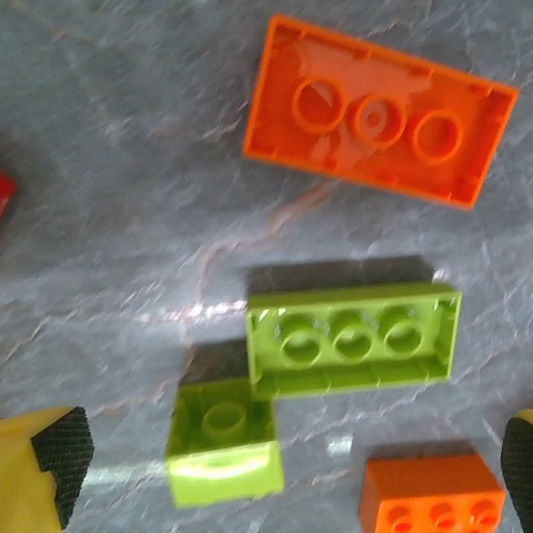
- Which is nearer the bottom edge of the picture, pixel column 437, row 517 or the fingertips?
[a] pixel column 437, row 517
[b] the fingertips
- a
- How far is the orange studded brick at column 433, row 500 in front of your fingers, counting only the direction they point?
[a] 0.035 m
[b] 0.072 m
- a
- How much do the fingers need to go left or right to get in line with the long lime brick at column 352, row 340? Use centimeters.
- right by 1.8 cm
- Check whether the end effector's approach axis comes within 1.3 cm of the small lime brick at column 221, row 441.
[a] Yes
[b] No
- b
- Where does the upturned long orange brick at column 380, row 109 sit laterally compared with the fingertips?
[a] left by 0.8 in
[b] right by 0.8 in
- b
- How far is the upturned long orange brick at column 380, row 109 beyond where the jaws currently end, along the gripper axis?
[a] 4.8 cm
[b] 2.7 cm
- a
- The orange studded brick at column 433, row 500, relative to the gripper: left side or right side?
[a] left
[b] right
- b
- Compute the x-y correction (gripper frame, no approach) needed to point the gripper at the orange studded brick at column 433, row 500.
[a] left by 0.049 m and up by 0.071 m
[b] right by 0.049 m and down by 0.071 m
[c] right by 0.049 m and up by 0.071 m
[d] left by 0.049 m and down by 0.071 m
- b
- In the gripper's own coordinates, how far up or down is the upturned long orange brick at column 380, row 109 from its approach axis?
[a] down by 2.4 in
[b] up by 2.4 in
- b
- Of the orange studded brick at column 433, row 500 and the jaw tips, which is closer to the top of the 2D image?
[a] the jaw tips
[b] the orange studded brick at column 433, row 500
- a
